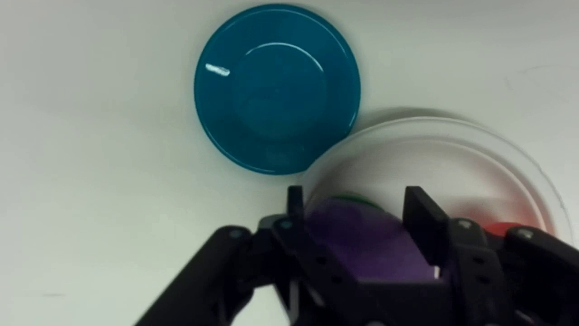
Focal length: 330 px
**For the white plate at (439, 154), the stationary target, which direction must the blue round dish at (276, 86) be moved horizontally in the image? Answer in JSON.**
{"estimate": "right"}

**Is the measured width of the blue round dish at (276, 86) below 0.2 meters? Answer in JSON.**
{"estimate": true}

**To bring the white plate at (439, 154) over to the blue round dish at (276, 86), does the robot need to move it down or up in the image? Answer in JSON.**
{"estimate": "up"}

